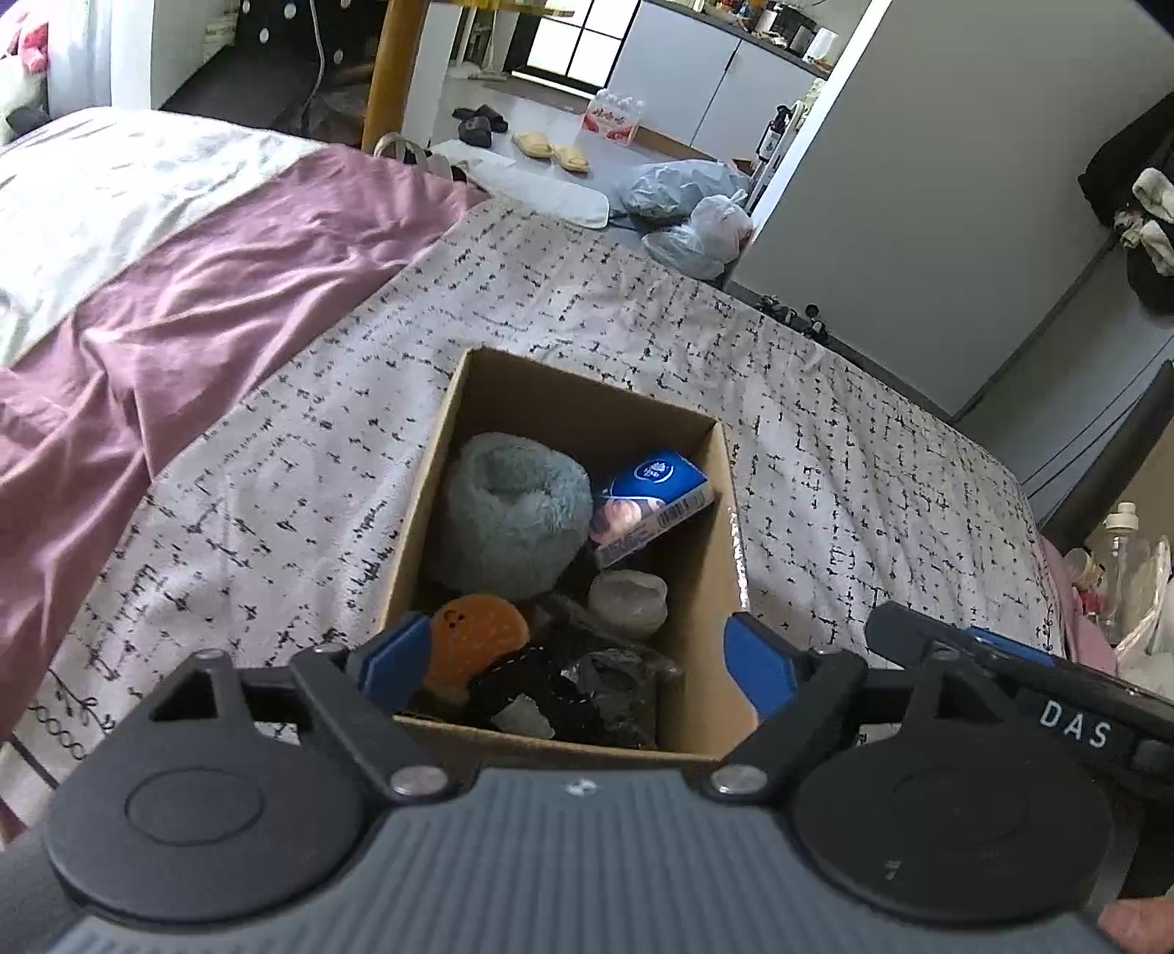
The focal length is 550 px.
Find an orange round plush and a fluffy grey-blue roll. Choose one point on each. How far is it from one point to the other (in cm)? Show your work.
Orange round plush: at (478, 643), depth ~ 23.9 cm
Fluffy grey-blue roll: at (514, 507), depth ~ 25.3 cm
Offset in the image plane ~ 6.4 cm
Depth offset = 25.3 - 23.9 = 1.4 cm
Straight-line distance = sqrt(offset in the image plane**2 + depth offset**2) = sqrt(6.4**2 + 1.4**2) = 6.6 cm
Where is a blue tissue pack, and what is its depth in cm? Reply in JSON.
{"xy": [650, 496], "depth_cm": 28.0}
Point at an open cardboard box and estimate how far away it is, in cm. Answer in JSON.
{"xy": [705, 588], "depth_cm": 26.9}
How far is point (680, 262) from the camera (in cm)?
146.6
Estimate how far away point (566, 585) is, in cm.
30.1
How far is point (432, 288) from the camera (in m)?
0.468
